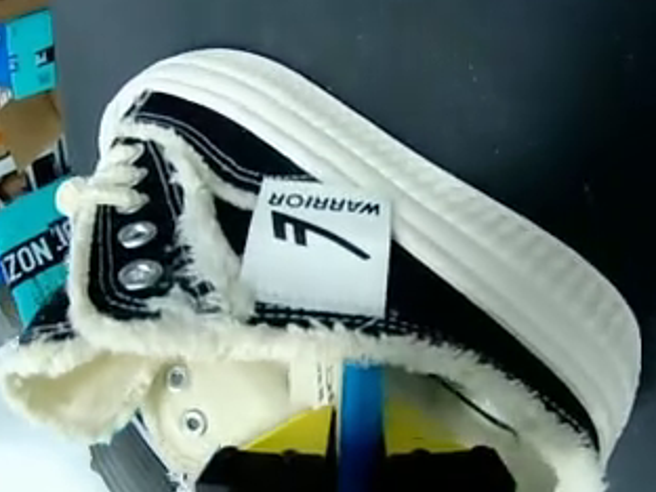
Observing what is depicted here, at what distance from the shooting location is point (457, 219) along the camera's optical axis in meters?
0.113

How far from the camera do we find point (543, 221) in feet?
0.372

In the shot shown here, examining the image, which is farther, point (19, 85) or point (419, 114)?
point (19, 85)

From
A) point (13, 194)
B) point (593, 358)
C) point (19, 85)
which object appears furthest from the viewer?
point (13, 194)

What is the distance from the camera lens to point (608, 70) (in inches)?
3.23

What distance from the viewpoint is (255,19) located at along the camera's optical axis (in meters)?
0.159

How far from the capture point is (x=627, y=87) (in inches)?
3.16

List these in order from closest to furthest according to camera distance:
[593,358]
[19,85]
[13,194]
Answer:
[593,358], [19,85], [13,194]

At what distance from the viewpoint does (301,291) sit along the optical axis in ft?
0.328

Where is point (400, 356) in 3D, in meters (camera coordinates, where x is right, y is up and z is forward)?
(0.015, -0.023, 0.089)

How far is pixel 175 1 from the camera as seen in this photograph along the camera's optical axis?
193mm

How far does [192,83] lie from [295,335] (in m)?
0.113

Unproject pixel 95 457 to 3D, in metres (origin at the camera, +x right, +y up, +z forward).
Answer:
(-1.668, -1.504, 2.578)

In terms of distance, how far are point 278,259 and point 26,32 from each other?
1444 mm

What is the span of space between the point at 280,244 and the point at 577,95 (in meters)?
0.081

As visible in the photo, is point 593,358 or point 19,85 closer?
point 593,358

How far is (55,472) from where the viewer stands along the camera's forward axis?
251.0 centimetres

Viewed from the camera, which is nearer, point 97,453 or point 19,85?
point 19,85

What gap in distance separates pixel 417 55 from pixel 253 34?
0.078m

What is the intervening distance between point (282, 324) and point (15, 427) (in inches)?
149.56

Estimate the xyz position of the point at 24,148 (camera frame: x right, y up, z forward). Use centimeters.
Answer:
(-112.6, 35.0, 132.3)

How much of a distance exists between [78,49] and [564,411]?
0.443 metres

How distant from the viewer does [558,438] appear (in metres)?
0.083
